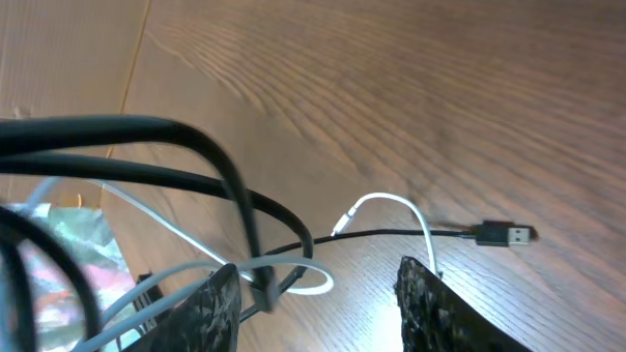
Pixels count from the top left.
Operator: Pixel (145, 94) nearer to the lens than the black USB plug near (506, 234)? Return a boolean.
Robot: False
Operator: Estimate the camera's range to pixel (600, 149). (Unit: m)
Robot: 0.210
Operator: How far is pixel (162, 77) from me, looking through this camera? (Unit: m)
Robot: 0.663
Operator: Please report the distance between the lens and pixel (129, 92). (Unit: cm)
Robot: 77.9
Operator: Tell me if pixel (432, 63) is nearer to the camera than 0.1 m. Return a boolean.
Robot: False
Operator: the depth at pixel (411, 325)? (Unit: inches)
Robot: 3.3
